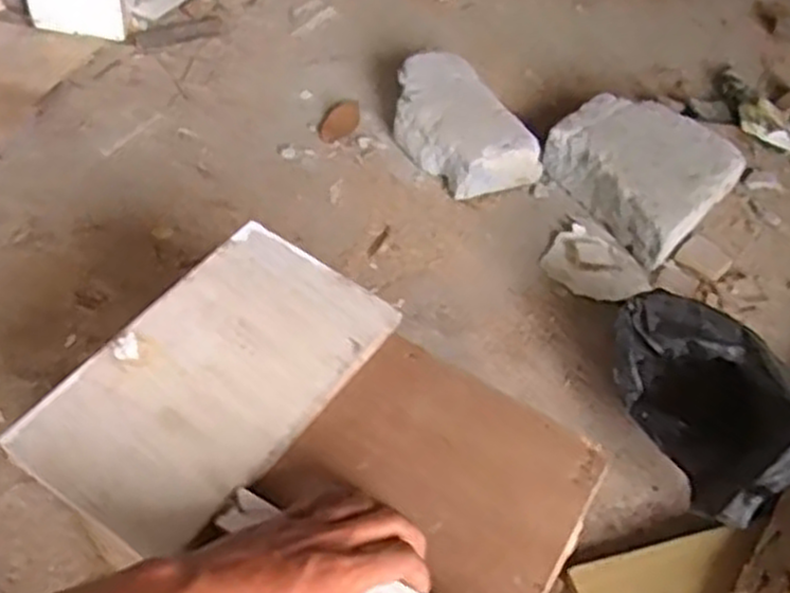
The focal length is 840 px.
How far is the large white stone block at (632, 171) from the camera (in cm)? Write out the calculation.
Endpoints: (581, 105), (702, 220)
Actual span ≈ 20.2 cm
Apparent span = √((702 − 581)² + (220 − 105)²) = 167 px
Distance = focal length × actual span ÷ apparent span = 840 × 20.2 ÷ 167 = 101.6 cm
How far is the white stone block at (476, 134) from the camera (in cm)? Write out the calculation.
Endpoints: (409, 56), (526, 185)
Actual span ≈ 21.6 cm
Apparent span = √((526 − 409)² + (185 − 56)²) = 174 px
Distance = focal length × actual span ÷ apparent span = 840 × 21.6 ÷ 174 = 104.3 cm
